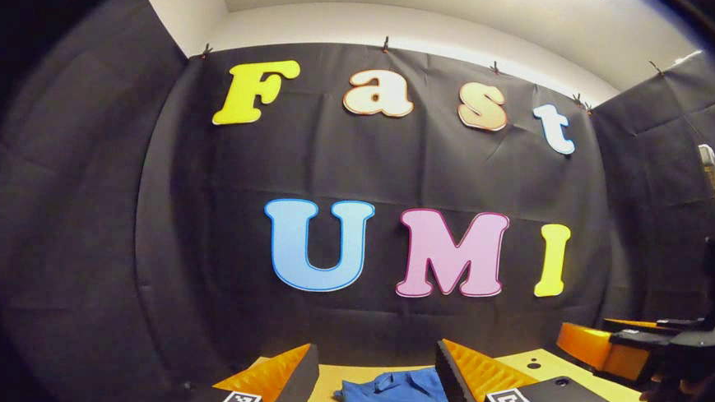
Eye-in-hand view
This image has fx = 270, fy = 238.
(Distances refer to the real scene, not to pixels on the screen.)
Query: distance from the point at (248, 262) to the point at (511, 85)? Answer in a sentence.
Result: A string stretched from the point at (248, 262) to the point at (511, 85) would measure 50.3in.
Query: distance from the point at (582, 315) to the point at (383, 145)? Answer in a sentence.
Result: A string stretched from the point at (582, 315) to the point at (383, 145) would measure 44.9in.
Query: distance from the point at (262, 259) to the point at (443, 286)? Answer in a sentence.
Result: A string stretched from the point at (262, 259) to the point at (443, 286) would measure 22.8in.
Query: Find the depth of the point at (383, 145). Answer in a sentence.
Result: As far as I can tell, the point at (383, 145) is 32.7in from the camera.
Query: Give me the range from the camera to the point at (582, 315). Answer in a sentence.
Result: The distance from the camera to the point at (582, 315) is 27.5in.
Query: Need depth of the point at (262, 259) from the camera. Answer in a sentence.
Result: The range from the camera to the point at (262, 259) is 30.5in.
